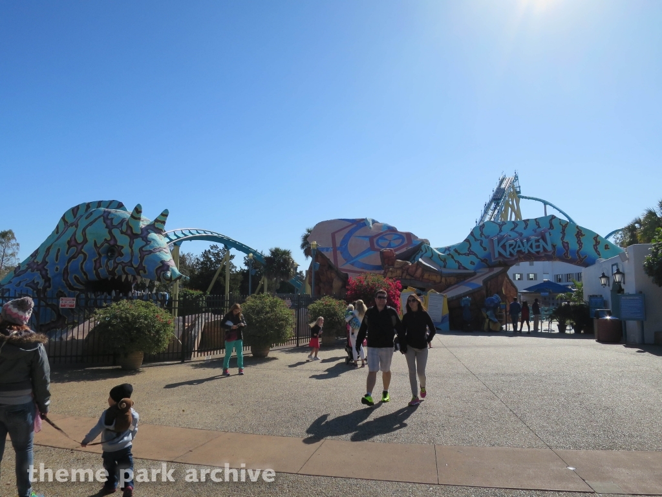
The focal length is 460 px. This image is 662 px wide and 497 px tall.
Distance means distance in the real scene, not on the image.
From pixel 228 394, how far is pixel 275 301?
14.7 feet

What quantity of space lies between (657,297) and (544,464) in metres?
13.0

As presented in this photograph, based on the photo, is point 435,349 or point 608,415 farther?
point 435,349

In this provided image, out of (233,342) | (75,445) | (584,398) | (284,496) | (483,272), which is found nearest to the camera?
(284,496)

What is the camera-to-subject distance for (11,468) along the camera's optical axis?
4.35m

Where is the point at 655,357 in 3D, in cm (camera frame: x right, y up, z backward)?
(762, -255, -1074)

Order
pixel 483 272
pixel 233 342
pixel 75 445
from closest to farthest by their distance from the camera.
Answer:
pixel 75 445, pixel 233 342, pixel 483 272

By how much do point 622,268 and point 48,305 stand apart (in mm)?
17469

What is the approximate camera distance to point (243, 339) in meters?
11.4

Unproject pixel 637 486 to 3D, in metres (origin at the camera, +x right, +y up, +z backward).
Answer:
(2.47, -1.92, -3.70)

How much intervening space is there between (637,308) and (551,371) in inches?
279

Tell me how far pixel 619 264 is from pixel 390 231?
69.9 feet

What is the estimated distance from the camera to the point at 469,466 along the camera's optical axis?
4.15 meters

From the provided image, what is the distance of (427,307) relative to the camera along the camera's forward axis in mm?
20812

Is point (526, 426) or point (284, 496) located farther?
point (526, 426)

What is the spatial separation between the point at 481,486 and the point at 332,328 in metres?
10.3

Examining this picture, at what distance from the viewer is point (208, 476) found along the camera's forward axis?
4.11 meters

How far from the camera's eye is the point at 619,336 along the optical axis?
576 inches

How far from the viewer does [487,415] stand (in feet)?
19.1

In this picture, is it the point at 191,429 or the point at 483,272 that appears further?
the point at 483,272

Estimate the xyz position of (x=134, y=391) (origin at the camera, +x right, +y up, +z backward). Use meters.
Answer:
(-3.30, -2.39, -7.67)

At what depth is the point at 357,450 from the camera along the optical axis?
4629 millimetres

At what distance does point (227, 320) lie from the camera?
370 inches
